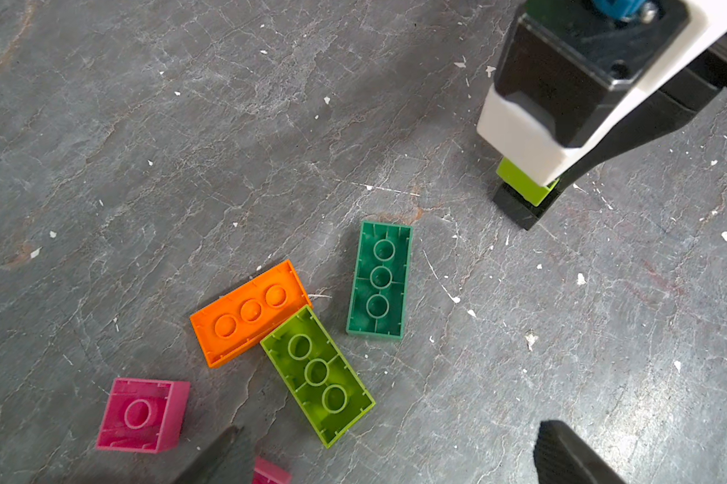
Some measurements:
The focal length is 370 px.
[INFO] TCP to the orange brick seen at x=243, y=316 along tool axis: 4.5 inches
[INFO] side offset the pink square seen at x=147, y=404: 5.1 inches to the left
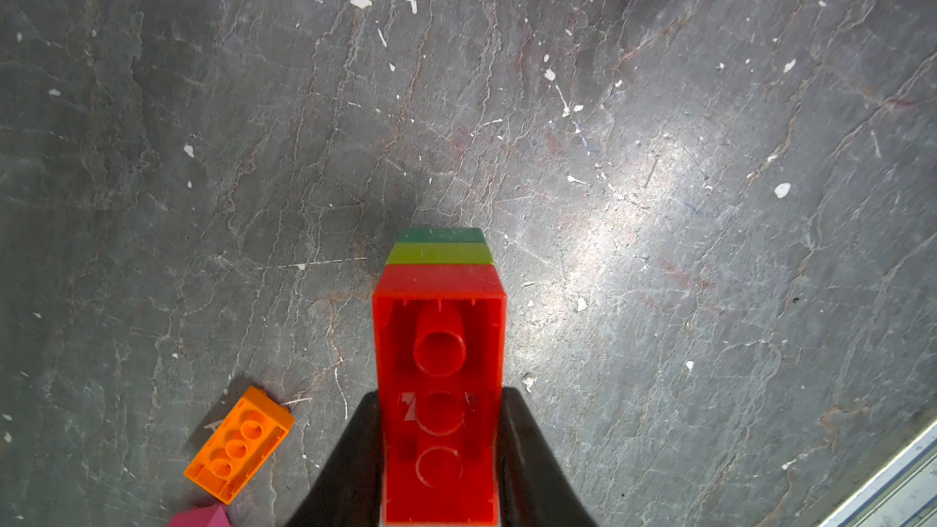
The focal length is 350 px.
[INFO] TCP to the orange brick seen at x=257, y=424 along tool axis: 2.6 inches
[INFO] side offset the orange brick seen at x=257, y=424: 4.1 inches to the left
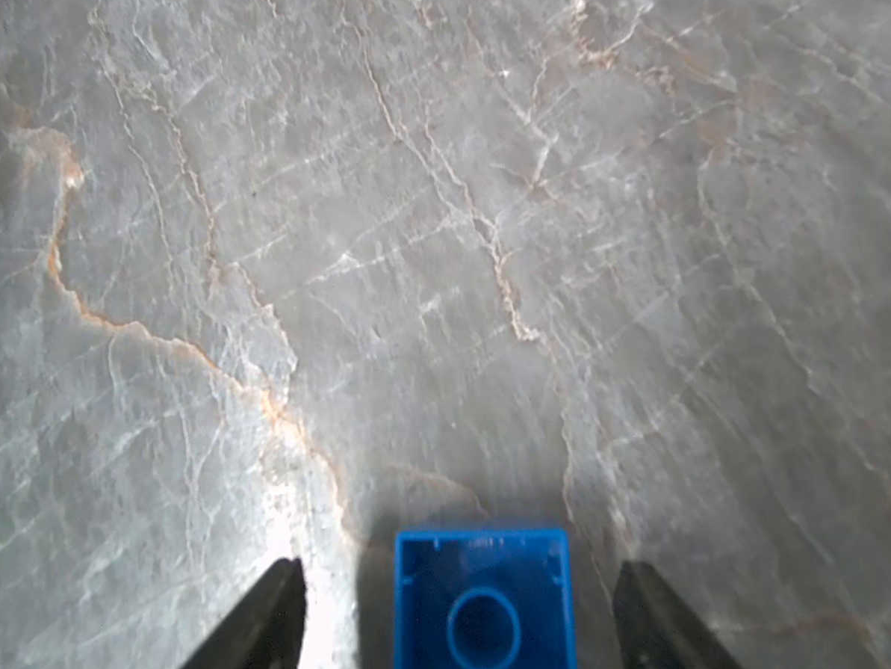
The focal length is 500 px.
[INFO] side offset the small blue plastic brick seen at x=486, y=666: 0.1 inches to the right
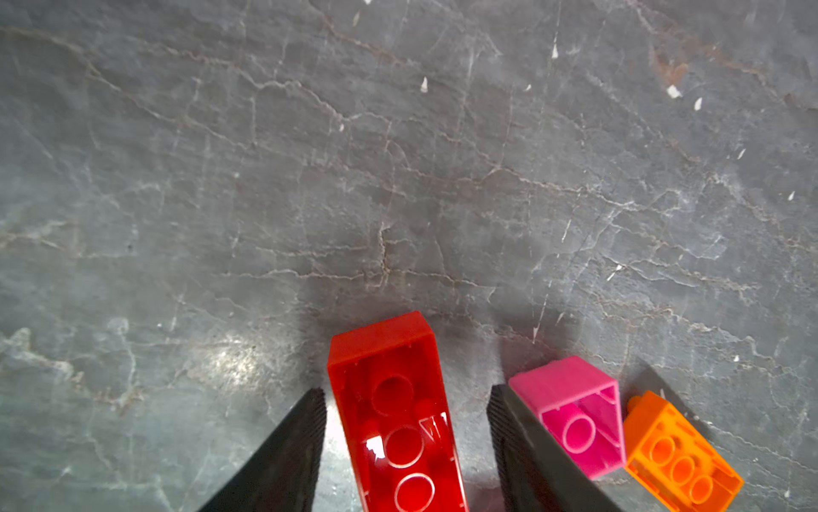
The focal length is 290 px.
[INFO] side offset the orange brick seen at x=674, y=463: 4.5 inches to the right
